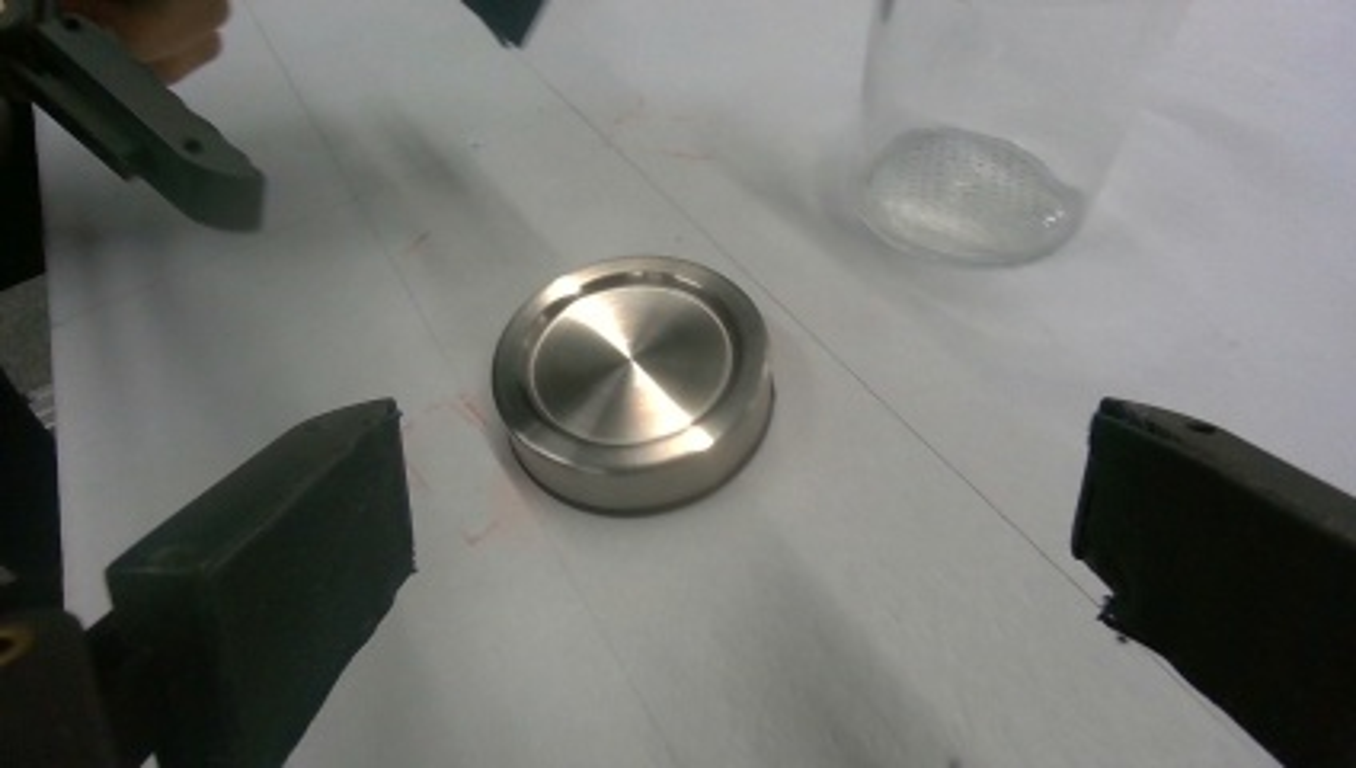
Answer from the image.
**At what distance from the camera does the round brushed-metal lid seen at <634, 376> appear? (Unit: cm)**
17.5 cm

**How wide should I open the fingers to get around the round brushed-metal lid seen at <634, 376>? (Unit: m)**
0.066 m

